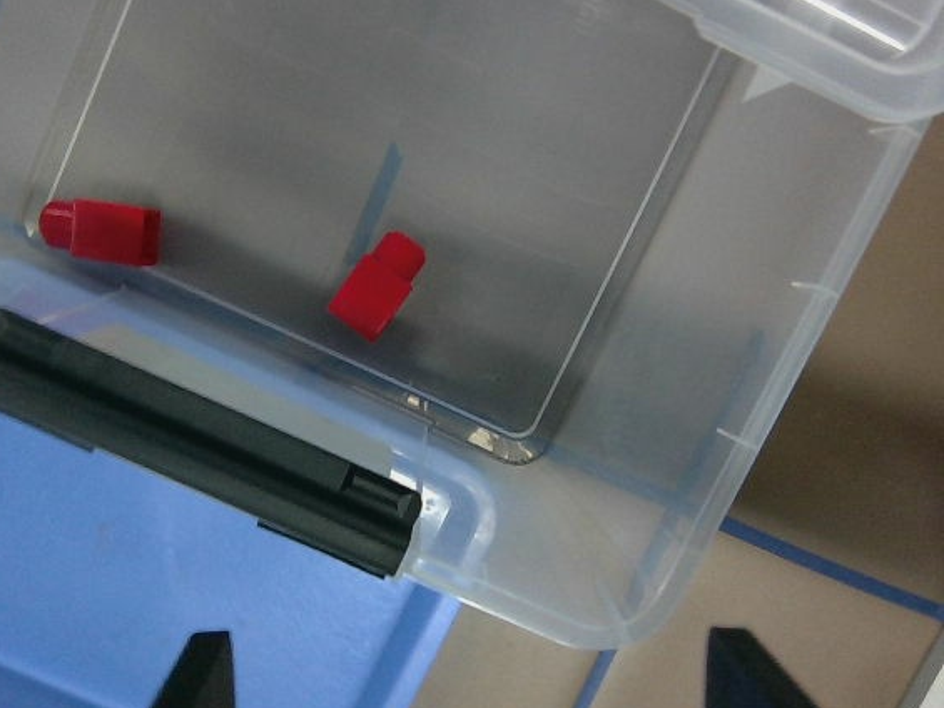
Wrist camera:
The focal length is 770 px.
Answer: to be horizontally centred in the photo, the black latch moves right.
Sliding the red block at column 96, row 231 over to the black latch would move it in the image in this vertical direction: down.
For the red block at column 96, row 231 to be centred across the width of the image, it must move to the right.
